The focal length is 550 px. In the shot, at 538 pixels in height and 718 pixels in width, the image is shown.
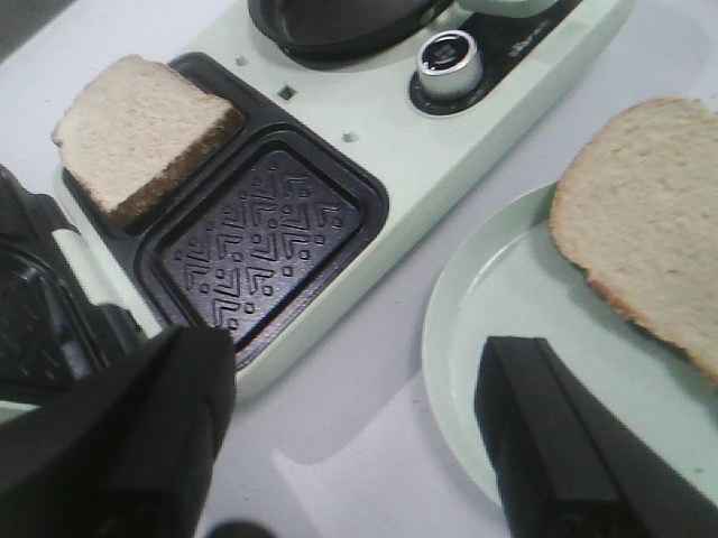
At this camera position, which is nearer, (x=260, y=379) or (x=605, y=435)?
(x=605, y=435)

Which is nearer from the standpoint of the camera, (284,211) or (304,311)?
(304,311)

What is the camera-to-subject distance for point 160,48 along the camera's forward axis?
55.1 centimetres

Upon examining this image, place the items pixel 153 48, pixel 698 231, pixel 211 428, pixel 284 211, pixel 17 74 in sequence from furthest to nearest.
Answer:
pixel 17 74 → pixel 153 48 → pixel 284 211 → pixel 698 231 → pixel 211 428

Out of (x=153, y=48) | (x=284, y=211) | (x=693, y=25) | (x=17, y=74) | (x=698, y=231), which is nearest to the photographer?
(x=698, y=231)

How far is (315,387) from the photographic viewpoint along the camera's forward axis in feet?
1.047

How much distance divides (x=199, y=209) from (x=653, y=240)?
9.98 inches

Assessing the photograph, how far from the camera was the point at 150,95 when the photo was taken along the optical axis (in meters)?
0.393

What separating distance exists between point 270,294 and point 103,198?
0.140m

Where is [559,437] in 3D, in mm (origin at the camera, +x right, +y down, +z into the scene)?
(29, 29, 82)

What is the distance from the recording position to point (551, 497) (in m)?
0.073

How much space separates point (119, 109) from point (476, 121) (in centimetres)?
25.8

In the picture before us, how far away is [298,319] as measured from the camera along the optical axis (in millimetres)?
276

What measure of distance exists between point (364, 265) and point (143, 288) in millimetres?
135

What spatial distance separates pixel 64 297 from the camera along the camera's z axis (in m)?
0.285

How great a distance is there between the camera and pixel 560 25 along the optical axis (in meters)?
0.305

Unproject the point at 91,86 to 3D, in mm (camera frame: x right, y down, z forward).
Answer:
(-204, -120, 422)

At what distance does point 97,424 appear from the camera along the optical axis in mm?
75

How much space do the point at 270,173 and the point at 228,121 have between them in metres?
0.055

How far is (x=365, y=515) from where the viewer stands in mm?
277

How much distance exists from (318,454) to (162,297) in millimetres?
124

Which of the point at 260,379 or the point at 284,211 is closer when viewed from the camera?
the point at 260,379

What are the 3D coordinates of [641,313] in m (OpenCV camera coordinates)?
(0.131, 0.032, 0.259)
